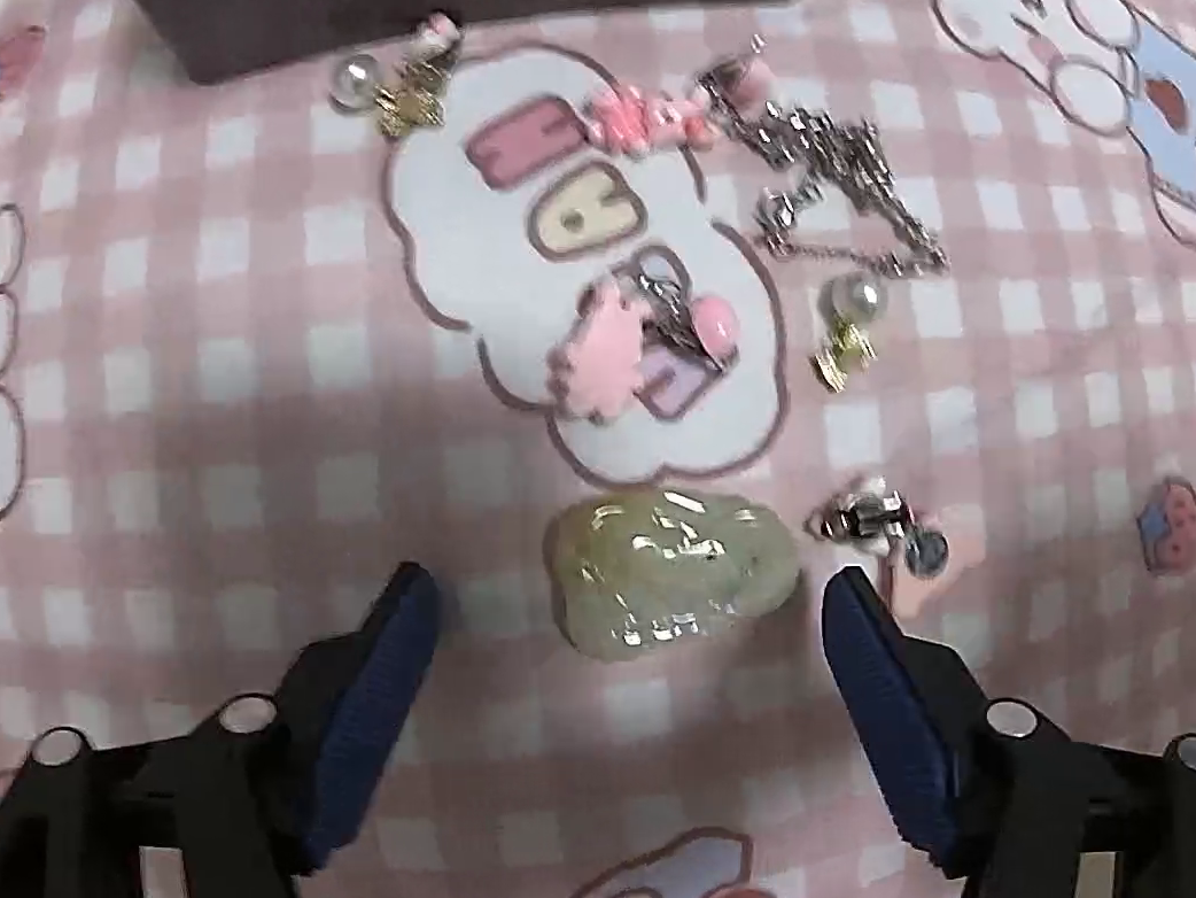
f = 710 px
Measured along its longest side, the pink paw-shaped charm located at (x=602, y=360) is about 23 mm.
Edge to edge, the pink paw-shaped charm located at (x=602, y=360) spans 14 mm.
